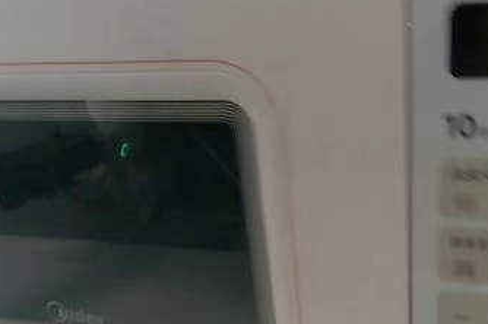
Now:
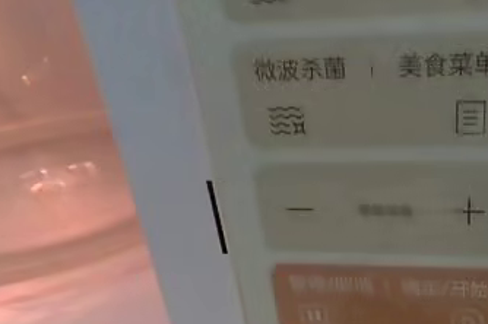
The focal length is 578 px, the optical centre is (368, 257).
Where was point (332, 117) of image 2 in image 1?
out of view
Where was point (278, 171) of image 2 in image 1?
[453, 295]
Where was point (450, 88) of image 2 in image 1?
out of view
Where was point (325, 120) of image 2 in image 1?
[486, 270]
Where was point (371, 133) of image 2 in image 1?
out of view
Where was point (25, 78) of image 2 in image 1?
hidden
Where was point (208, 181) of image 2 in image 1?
[407, 296]
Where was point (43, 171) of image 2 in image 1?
hidden
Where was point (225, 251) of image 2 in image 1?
out of view
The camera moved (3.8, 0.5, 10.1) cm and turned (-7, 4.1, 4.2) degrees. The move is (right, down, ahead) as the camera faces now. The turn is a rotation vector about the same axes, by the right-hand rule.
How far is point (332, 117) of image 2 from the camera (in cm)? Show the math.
In image 1: out of view, so can't triangulate
Depth by eye ≈ 12.5 cm
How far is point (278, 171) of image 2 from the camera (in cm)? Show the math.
In image 1: (453, 295)
Lens distortion: small
Without the rotation = (453, 295) rotated by (7, -4.1, -4.2) degrees = (411, 220)
Disparity in x = 411 - 278 = 133 px
Pixels from centre = 411 - 368 = 43 px
Depth = (focal length × move right - pixels from centre × move ahead) / disparity = (578 × 3.8 - 43 × 10.1) / 133 = (2196.4 - 434.3) / 133 = 1762.1 / 133 = 13.2 cm
